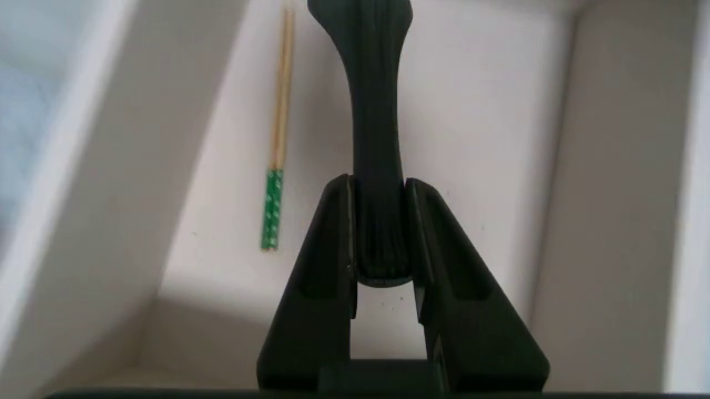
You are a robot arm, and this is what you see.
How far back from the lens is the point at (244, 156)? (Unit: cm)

33.2 centimeters

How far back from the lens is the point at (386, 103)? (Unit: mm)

146 millimeters

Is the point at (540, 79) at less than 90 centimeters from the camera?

Yes

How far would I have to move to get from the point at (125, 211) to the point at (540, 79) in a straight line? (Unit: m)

0.380 meters

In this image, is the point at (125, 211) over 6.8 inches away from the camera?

Yes

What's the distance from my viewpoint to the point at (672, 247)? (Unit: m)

0.194 meters

